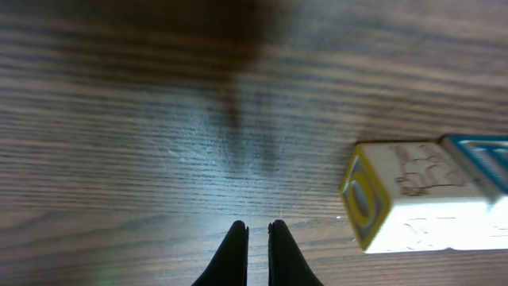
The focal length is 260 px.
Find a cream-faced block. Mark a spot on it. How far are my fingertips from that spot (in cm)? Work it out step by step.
Where the fingertips would meet: pixel (252, 235), depth ≈ 9.5 cm
Cream-faced block: pixel (411, 197), depth ≈ 7.6 cm
Ahead = object depth - fingertip depth = 7.6 - 9.5 = -1.9 cm
Right of the fingertips ≈ 4.7 cm
Down from the fingertips ≈ -1.8 cm
Straight-line distance = √(ahead² + right² + down²) = √((-1.9)² + 4.7² + (-1.8)²) = 5.4 cm
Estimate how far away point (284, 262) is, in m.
0.064
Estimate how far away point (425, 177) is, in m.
0.083
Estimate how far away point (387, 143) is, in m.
0.097
